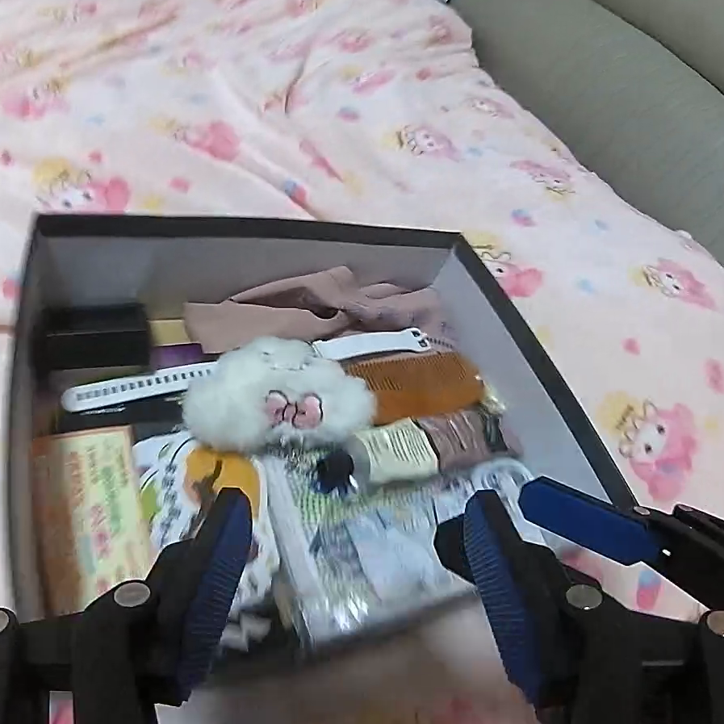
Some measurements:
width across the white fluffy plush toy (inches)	2
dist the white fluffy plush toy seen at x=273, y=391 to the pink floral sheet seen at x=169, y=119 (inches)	15
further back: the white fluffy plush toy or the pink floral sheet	pink floral sheet
